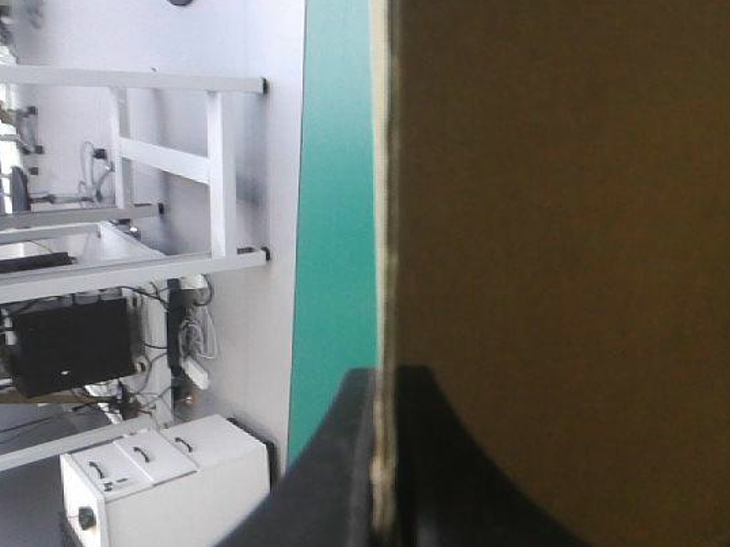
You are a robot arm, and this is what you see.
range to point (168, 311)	9.2 ft.
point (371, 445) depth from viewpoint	0.3 ft.
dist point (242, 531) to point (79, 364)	9.0 ft.
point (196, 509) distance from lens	7.7 ft.
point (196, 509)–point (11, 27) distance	10.5 ft.
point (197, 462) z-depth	7.8 ft.
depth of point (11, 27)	13.2 ft.
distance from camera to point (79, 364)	8.5 ft.
